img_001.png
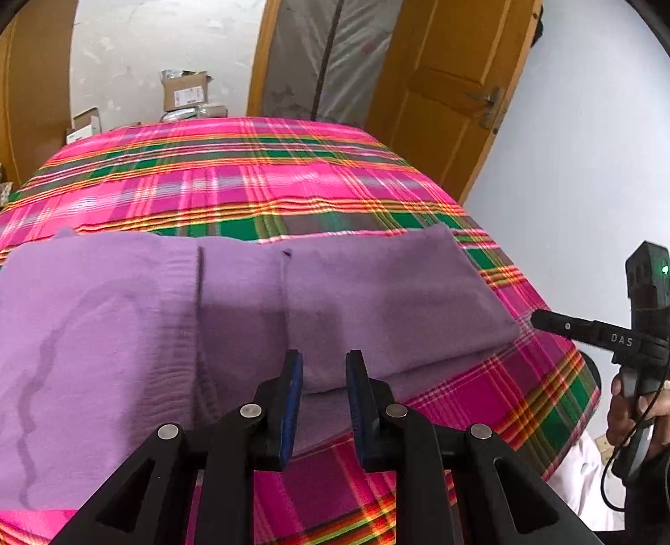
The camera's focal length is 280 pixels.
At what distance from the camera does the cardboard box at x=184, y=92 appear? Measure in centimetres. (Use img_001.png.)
86.2 centimetres from the camera.
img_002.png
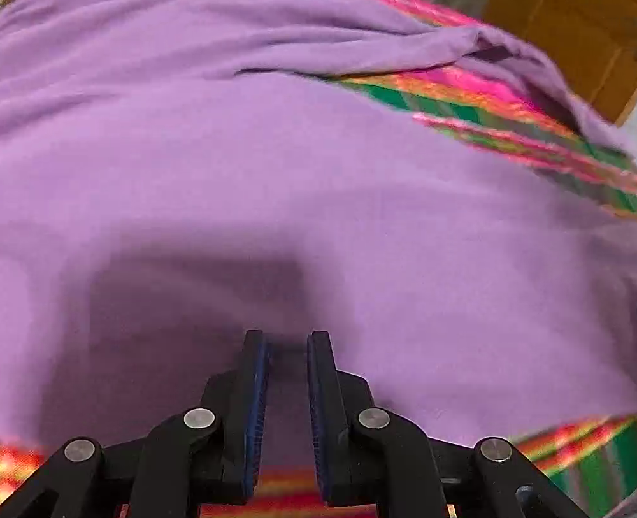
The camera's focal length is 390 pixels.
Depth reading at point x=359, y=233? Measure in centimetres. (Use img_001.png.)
That's 28.1 centimetres.
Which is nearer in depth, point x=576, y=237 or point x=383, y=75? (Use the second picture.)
Point x=576, y=237 is nearer the lens.
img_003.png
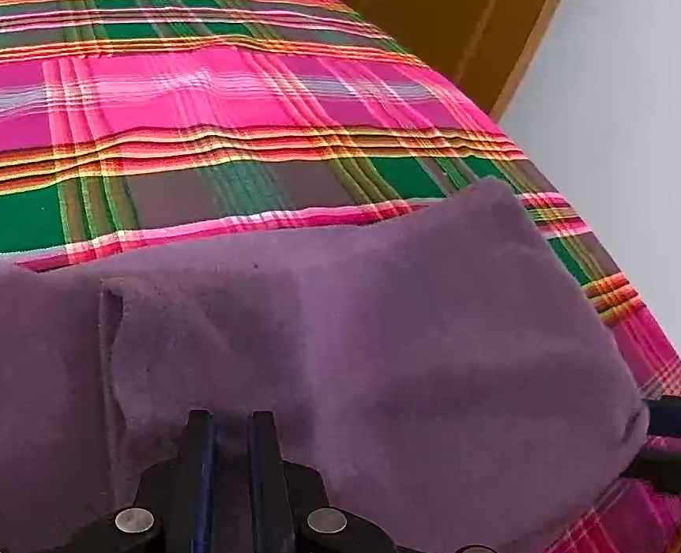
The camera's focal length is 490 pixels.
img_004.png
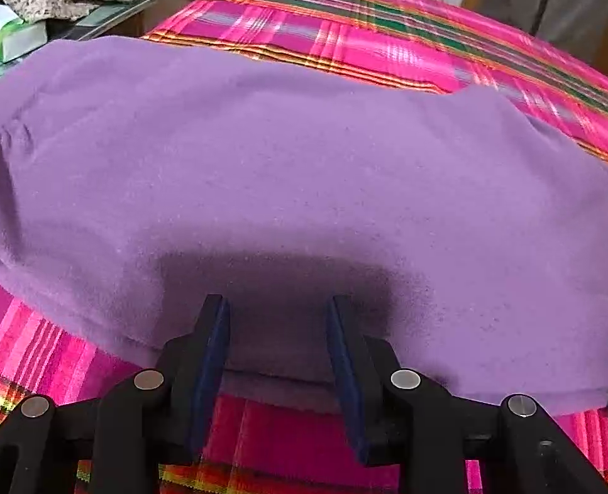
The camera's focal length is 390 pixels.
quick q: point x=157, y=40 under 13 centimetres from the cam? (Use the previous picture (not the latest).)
no
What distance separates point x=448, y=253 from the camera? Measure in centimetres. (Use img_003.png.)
The depth is 18.1 centimetres.
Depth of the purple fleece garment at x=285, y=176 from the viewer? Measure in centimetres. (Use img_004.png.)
I'd estimate 16.1 centimetres.
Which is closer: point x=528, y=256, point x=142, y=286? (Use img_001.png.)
Point x=142, y=286.
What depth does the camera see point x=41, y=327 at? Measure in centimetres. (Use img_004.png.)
Maybe 11.6 centimetres.
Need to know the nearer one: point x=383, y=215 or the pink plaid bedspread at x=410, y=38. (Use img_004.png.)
Point x=383, y=215 is closest.
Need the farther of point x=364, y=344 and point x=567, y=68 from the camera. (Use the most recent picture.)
Point x=567, y=68 is further away.
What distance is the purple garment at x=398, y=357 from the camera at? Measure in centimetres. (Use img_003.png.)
Somewhere near 14.9 centimetres.
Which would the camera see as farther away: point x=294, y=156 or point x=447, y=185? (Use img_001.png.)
Farther: point x=447, y=185
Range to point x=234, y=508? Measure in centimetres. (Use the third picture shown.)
Point x=234, y=508 sits about 10.6 centimetres away.
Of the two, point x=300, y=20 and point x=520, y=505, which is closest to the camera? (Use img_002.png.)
I'd say point x=520, y=505.
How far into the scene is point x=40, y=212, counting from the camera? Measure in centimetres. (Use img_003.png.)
16.5 centimetres from the camera.
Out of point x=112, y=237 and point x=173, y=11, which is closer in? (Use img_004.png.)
Point x=112, y=237 is nearer the lens.
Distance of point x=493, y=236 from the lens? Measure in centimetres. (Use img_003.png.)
Approximately 19.3 centimetres.
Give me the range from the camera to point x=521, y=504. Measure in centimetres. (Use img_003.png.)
The camera is 13.4 centimetres from point x=521, y=504.
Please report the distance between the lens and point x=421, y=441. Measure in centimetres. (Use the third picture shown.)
Roughly 13.7 centimetres from the viewpoint.
